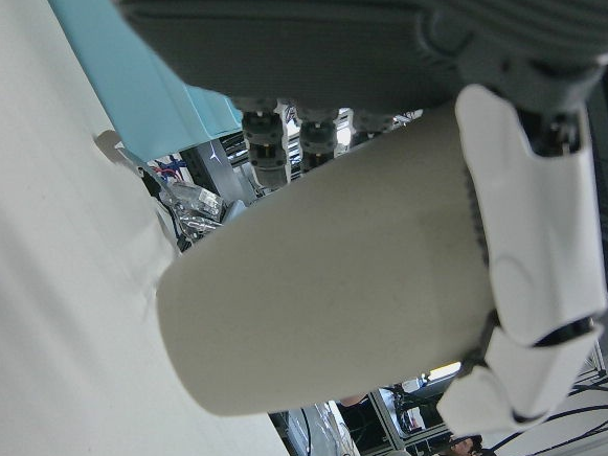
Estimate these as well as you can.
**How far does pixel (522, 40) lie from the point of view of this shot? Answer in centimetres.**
6.0 centimetres

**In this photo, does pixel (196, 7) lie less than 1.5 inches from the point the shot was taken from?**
No

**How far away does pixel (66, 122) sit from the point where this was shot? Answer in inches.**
16.6 inches

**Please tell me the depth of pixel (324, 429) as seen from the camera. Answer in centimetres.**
104.2 centimetres

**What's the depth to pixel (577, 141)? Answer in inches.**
2.8 inches

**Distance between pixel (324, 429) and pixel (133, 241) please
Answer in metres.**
0.754 metres

